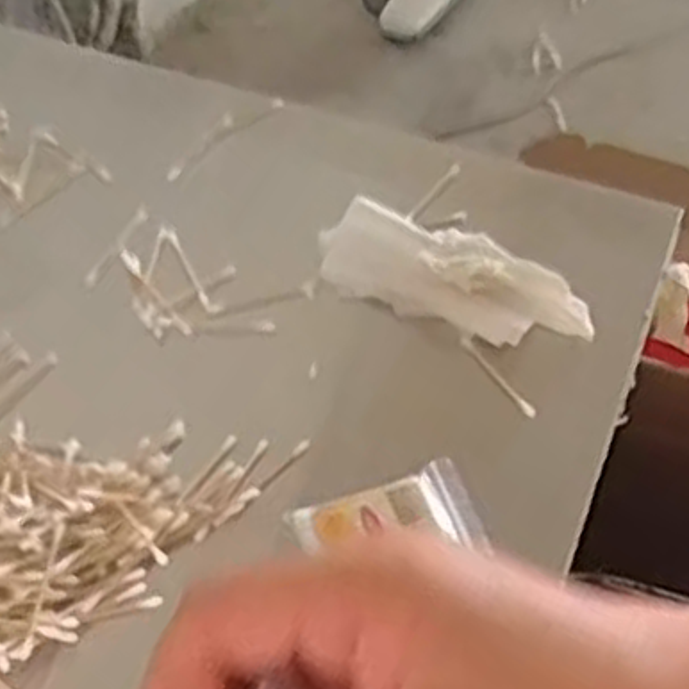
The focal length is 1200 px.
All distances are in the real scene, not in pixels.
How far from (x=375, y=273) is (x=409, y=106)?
904mm

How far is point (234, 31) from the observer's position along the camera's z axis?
162.8 cm

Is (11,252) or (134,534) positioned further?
(11,252)

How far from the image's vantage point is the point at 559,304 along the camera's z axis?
734 mm

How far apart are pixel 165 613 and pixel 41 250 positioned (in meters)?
0.27

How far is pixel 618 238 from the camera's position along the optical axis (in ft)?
2.59

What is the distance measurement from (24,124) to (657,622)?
0.70 metres

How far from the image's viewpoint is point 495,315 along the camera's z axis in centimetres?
73.2

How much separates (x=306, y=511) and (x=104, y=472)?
11.1cm

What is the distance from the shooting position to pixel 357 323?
746mm

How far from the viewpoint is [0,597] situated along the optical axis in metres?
0.61

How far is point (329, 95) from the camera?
5.377 ft

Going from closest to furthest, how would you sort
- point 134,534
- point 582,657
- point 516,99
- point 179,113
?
point 582,657
point 134,534
point 179,113
point 516,99

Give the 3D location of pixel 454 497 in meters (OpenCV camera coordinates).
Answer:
(0.061, 0.083, 0.658)

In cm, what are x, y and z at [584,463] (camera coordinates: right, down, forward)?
(14.1, 6.9, 69.5)

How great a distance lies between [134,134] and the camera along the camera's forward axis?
0.86 meters

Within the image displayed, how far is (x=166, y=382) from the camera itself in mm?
712

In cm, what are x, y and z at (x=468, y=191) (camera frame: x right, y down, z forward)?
(8.6, -10.6, 82.2)

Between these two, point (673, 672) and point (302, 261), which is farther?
point (302, 261)

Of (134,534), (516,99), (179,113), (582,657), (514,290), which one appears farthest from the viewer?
(516,99)

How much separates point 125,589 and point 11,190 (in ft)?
1.05

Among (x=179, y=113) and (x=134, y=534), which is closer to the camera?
(x=134, y=534)

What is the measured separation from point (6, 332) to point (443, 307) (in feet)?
0.86
